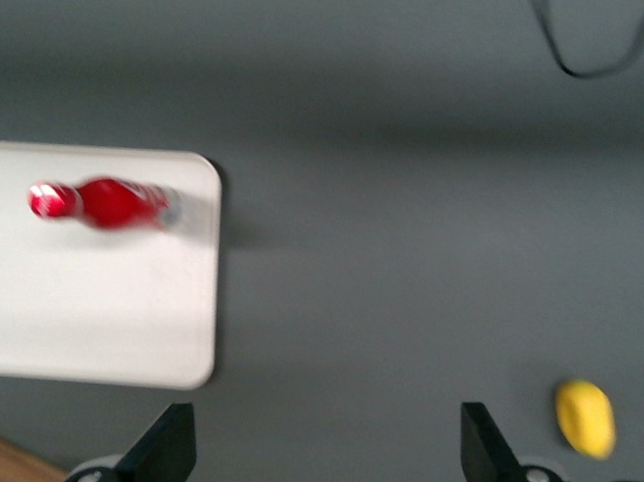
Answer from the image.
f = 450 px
What is the projected distance from the fingertips to the bottle seen at <107, 202> along the approach direction? A rough figure will do. Don't use digits.
Twenty-four centimetres.
Check the wrist cam and decide if the hand goes up or down to aim at the bottle seen at <107, 202>.
Up.
Side of the bottle seen at <107, 202> with respect to the end effector: left or right?
Left.
